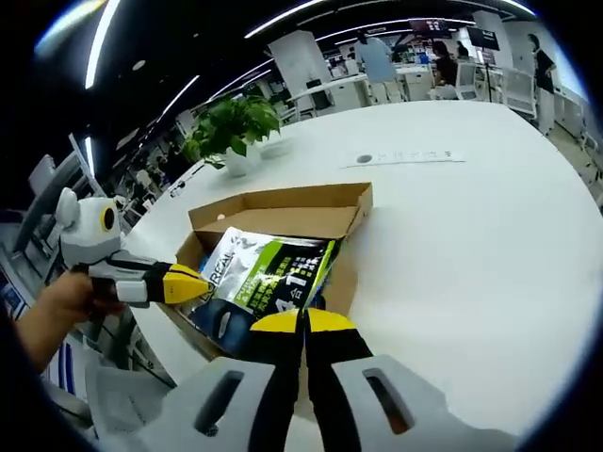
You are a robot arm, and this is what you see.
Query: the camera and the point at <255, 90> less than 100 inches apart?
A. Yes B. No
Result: B
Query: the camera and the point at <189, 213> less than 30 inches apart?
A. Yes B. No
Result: A
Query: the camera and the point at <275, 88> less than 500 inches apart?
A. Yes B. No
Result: A
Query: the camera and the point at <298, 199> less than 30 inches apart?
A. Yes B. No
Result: A
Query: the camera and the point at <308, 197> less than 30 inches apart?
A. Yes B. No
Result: A
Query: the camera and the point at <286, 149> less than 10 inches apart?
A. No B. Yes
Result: A
